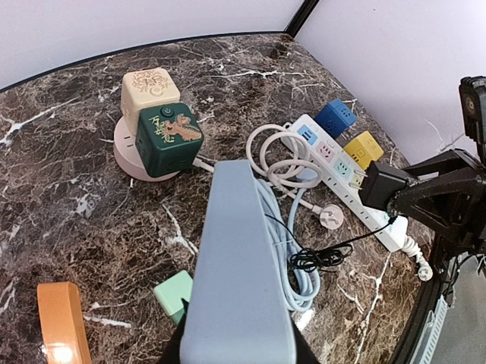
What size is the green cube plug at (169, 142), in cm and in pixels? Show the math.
Real span ≈ 7.3 cm
Opposite edges: (159, 106), (178, 170)
Span in the image = √((178 − 159)² + (170 − 106)²) = 67 px
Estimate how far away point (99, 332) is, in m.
0.206
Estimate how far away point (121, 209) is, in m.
0.278
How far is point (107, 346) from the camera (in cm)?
20.2
